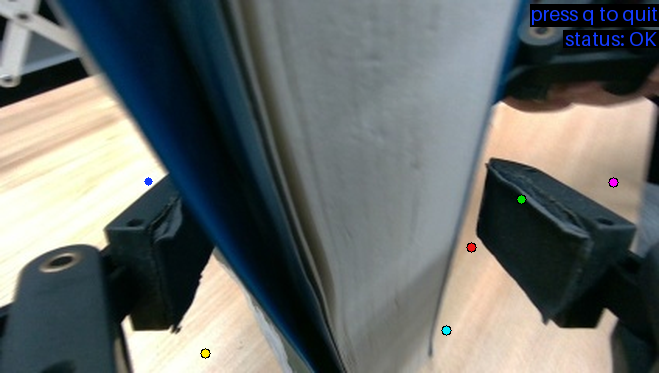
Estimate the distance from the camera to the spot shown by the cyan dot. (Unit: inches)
Roughly 7.0 inches.
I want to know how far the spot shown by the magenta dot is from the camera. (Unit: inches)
Roughly 10.0 inches.
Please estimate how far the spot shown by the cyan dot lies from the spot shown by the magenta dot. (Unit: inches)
Roughly 7.5 inches.
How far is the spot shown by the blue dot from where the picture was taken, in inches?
Roughly 11.1 inches.
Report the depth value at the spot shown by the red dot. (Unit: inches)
Roughly 8.5 inches.
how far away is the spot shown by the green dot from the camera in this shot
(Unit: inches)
Roughly 3.1 inches.
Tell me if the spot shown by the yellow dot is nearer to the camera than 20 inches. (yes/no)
Yes.
